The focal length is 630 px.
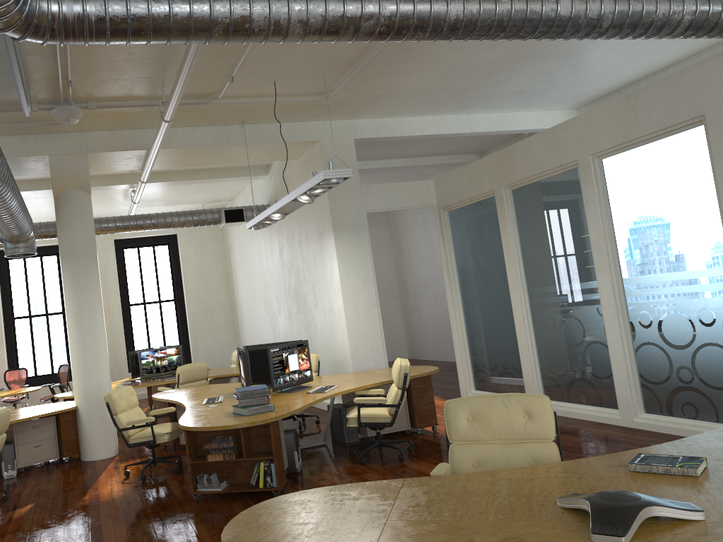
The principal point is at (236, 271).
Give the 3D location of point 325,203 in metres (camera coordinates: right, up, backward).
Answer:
(1.34, 1.02, -9.44)

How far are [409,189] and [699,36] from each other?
491 cm

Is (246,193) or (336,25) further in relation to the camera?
(246,193)

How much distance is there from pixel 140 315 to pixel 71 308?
14.6 m

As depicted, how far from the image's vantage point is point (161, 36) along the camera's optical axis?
3733 mm

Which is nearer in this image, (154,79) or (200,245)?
(154,79)

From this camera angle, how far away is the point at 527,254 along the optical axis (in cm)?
799

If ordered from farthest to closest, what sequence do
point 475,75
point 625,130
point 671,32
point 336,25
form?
point 475,75 > point 625,130 > point 671,32 > point 336,25

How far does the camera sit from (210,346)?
15647 millimetres

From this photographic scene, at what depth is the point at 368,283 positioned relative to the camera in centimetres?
931

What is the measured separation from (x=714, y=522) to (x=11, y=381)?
44.1 feet

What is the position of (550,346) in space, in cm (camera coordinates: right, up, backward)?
(390, -94, -778)

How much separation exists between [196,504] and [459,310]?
548 centimetres

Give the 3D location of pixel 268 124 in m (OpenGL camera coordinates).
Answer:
(0.47, 2.15, -9.19)

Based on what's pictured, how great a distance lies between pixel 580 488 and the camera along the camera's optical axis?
9.04 ft

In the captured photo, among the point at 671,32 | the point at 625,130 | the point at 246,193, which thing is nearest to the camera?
the point at 671,32

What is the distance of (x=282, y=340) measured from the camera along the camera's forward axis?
12174 mm

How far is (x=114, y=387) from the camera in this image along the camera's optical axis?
10674 mm

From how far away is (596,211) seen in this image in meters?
6.78

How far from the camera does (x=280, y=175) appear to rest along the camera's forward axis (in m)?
11.3

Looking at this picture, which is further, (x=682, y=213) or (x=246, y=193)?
(x=246, y=193)

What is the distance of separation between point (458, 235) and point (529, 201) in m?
1.59

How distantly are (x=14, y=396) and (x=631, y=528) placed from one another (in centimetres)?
1339
